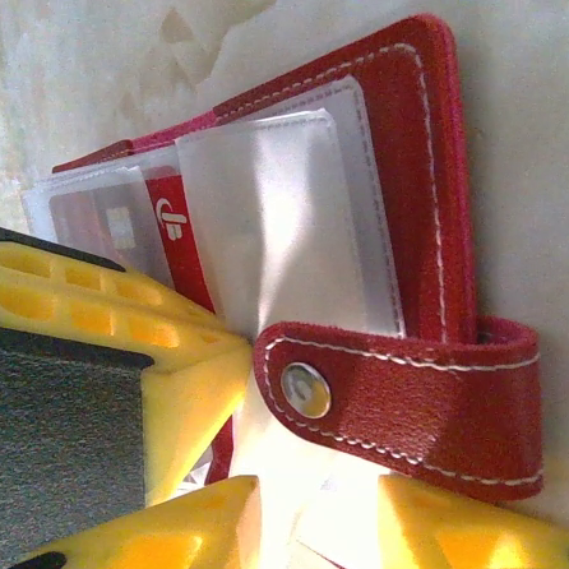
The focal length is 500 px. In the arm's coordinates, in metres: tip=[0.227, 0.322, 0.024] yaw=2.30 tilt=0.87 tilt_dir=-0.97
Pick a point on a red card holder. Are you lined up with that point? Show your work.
Red card holder: pixel (436, 403)
Where the gripper would land, going straight down: (373, 467)
Error right in the picture ≈ 0.022 m
Error up in the picture ≈ 0.029 m
Picture right, in the arm's axes = (cos(yaw), sin(yaw)) = (cos(2.30), sin(2.30)) = (-0.666, 0.746)
Picture up, in the arm's axes = (-sin(yaw), cos(yaw)) = (-0.746, -0.666)
Move = error right × picture right + error up × picture up = 0.022 × (-0.666, 0.746) + 0.029 × (-0.746, -0.666) = (-0.036, -0.003) m
Target = tip + move = (0.227, 0.322) + (-0.036, -0.003) = (0.191, 0.319) m
Distance to move = √((-0.036)² + (-0.003)²) = 0.036 m
Lined up (within 0.02 m)? 0.036 ≥ 0.02, so no
